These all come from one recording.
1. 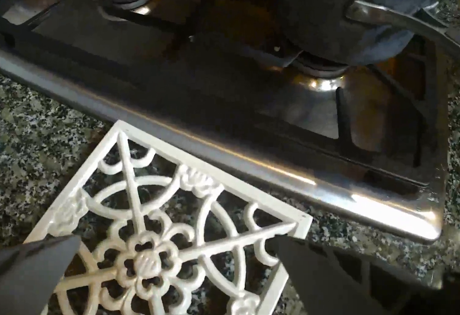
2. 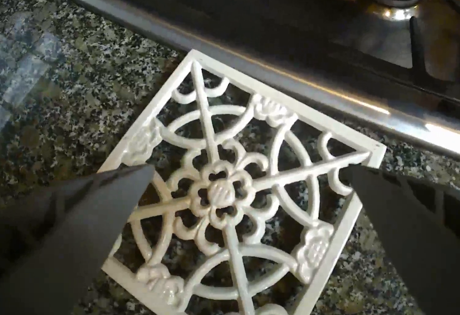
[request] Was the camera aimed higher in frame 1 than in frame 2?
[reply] Yes.
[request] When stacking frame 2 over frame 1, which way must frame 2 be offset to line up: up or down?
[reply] Down.
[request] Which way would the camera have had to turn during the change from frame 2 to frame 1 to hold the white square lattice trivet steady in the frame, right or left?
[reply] Left.
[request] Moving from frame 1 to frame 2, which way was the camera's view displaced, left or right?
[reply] Left.
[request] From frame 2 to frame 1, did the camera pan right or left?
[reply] Right.
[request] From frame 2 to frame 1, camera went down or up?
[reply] Up.
